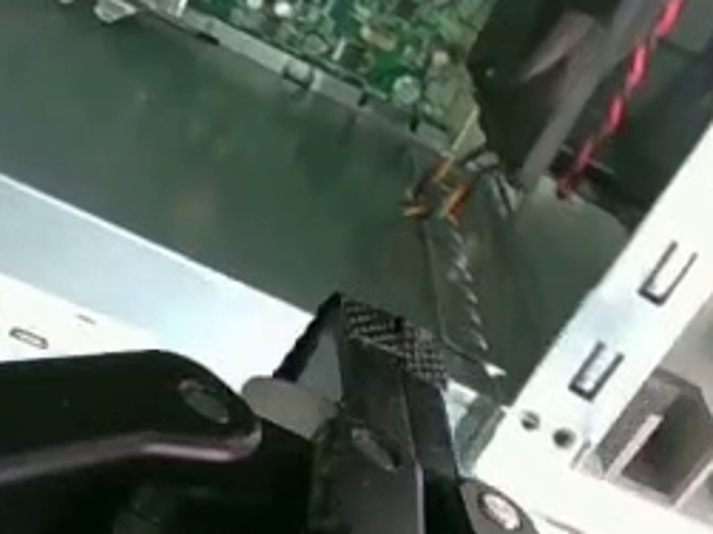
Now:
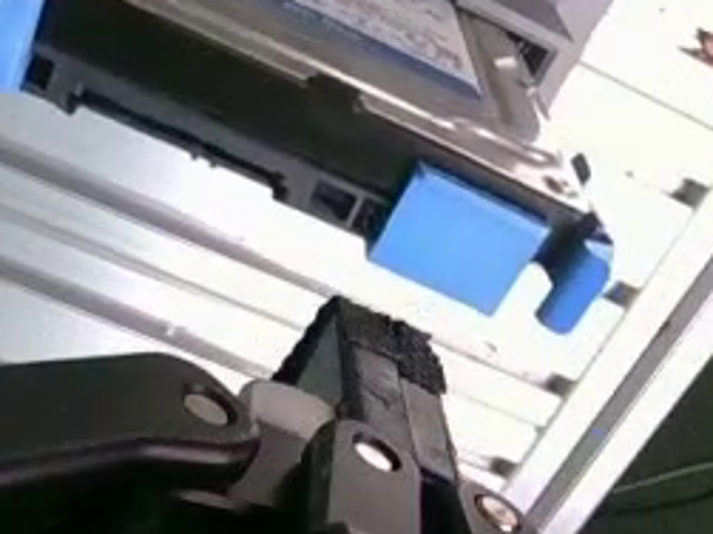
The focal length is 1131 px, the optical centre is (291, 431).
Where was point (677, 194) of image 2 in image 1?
out of view
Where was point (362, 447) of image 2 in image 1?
moved
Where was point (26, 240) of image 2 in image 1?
out of view
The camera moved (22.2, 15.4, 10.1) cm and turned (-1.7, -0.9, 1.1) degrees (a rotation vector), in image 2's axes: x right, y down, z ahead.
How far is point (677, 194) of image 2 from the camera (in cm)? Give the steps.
Match in image 1: out of view, so can't triangulate
Depth ≈ 36.2 cm
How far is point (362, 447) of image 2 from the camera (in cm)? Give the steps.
Match in image 1: it moved, so can't triangulate
Depth ≈ 12.7 cm
